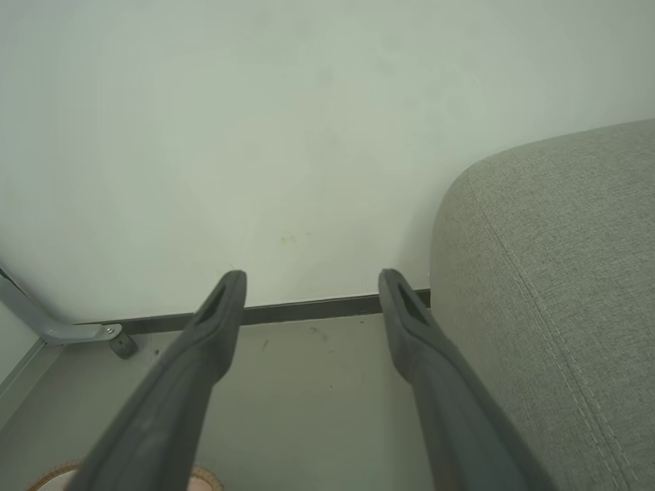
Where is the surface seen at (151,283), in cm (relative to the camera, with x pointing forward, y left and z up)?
(67.0, 36.0, -7.8)

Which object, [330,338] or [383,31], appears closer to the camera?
[383,31]

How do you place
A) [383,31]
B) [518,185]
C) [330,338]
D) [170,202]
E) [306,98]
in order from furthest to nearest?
[330,338] > [170,202] > [306,98] > [383,31] > [518,185]

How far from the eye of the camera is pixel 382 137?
449 mm

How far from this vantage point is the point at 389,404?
504 millimetres

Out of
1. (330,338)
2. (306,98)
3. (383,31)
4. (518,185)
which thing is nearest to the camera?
(518,185)

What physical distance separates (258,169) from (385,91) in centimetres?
21.0

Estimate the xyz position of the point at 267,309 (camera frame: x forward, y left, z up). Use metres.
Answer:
(0.680, 0.122, -0.134)

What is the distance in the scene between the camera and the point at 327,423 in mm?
504

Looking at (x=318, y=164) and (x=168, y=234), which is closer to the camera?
(x=318, y=164)

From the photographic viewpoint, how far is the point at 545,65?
0.38 m

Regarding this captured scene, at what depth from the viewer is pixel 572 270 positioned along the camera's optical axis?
0.22 meters

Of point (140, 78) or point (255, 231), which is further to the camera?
point (255, 231)

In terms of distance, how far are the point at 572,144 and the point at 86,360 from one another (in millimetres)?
968

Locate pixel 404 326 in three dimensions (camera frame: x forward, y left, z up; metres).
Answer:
(0.083, -0.019, -0.020)

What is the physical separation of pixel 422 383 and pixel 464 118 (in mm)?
429

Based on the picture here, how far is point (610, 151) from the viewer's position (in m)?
0.29

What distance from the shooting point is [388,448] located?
456 mm

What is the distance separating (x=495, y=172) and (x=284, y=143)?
0.895ft

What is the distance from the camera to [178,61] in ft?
1.36

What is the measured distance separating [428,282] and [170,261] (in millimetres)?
483

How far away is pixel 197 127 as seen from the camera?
0.47m

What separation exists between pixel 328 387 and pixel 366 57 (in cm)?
48.9
